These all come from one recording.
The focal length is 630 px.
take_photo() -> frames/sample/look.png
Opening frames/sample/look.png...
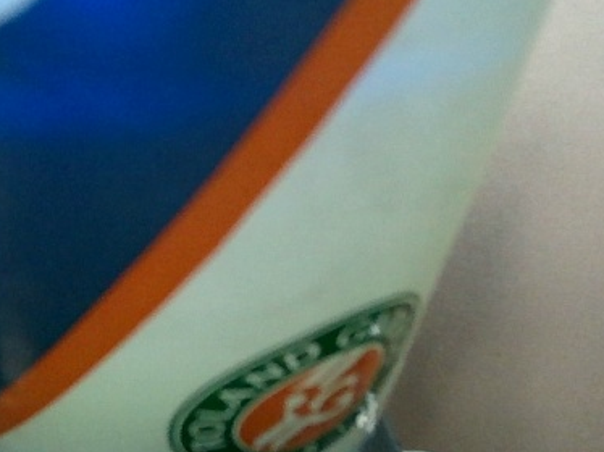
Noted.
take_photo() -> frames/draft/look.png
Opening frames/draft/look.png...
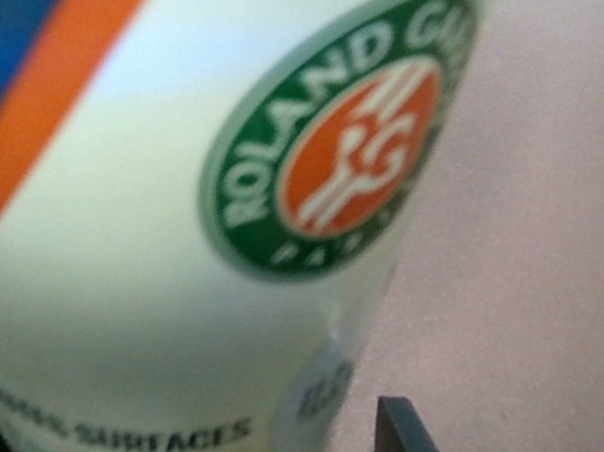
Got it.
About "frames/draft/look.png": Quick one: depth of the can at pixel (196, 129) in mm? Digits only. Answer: 58
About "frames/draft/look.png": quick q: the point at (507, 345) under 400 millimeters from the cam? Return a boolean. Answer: True
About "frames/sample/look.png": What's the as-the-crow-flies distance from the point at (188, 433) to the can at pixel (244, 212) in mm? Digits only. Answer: 33
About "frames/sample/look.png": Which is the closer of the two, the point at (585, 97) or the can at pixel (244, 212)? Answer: can at pixel (244, 212)
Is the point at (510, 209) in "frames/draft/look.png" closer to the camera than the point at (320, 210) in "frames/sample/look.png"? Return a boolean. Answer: False
